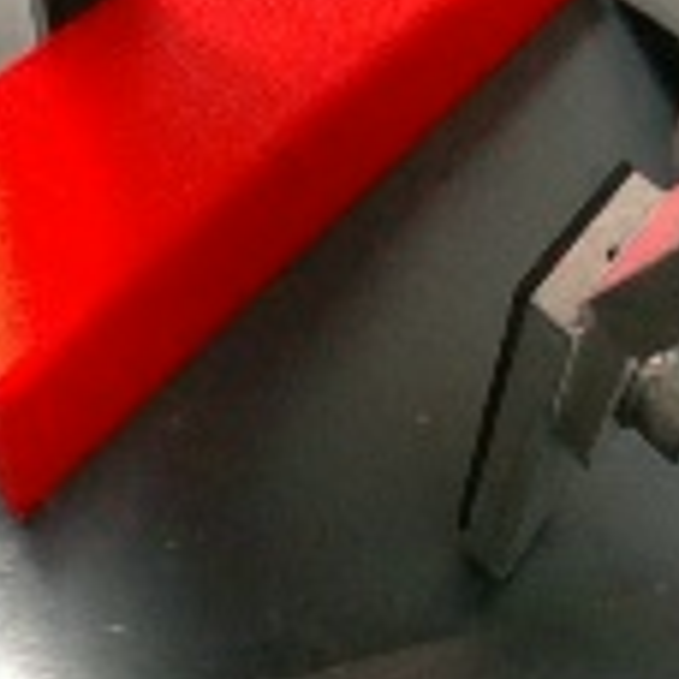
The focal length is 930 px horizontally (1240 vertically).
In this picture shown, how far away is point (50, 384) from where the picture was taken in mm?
116

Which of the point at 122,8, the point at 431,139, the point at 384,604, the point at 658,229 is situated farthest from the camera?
the point at 431,139

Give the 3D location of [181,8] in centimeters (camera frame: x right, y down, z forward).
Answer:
(-2.5, -3.9, 15.0)

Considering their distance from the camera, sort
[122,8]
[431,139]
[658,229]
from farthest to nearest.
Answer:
[431,139], [122,8], [658,229]

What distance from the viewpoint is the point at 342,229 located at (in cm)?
16.3

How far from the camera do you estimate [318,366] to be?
0.487 ft

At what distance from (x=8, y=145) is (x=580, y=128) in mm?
108

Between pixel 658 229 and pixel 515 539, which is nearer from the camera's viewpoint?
pixel 658 229

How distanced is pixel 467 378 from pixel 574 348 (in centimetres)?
4.1

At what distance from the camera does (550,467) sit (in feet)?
0.419

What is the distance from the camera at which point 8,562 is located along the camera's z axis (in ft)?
0.406

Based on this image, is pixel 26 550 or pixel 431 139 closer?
pixel 26 550

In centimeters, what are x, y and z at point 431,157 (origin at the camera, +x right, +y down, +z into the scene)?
(1.6, -2.5, 17.6)

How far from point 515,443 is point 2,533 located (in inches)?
2.79

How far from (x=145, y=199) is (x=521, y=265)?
6.7 centimetres

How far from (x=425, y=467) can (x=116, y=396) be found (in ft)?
0.153

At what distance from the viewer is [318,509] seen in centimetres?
13.5

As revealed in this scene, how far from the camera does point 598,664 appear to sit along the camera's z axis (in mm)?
106

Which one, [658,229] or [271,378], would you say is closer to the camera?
[658,229]

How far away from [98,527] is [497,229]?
81 millimetres

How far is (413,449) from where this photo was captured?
142mm

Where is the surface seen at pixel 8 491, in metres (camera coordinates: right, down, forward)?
(-0.045, 0.016, 0.123)

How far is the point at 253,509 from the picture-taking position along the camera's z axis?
134mm
